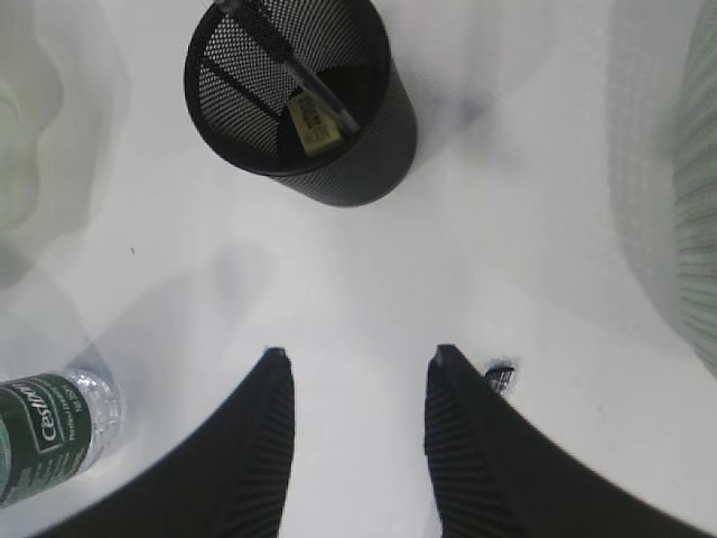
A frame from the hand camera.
Operator: Estimate the distance from the camera to pixel (x=319, y=326). I need it in cm. Tell me briefly.
Robot: About 30.5 cm.
Operator: For this image, determine the depth of the yellowish eraser near (x=314, y=123). I need it in cm. Tell me briefly.
Robot: Around 29.8 cm.
Operator: Pixel (x=676, y=457) is how far from the camera in cm? Tell me briefly.
Robot: 26.2 cm.
Operator: Pixel (x=264, y=378) or pixel (x=626, y=435): which one is nearer the camera? Tell me briefly.
Robot: Closer: pixel (x=264, y=378)
Operator: Which is at less depth: pixel (x=224, y=413) or pixel (x=583, y=271)? Tell me briefly.
Robot: Going with pixel (x=224, y=413).
Operator: Estimate the camera's range to pixel (x=365, y=92). I need it in cm. Tell me briefly.
Robot: About 30.3 cm.
Operator: What is the Euclidean distance between pixel (x=676, y=457) and the yellowish eraser near (x=314, y=123) in cm? Tell me briefly.
Robot: Close to 24.4 cm.
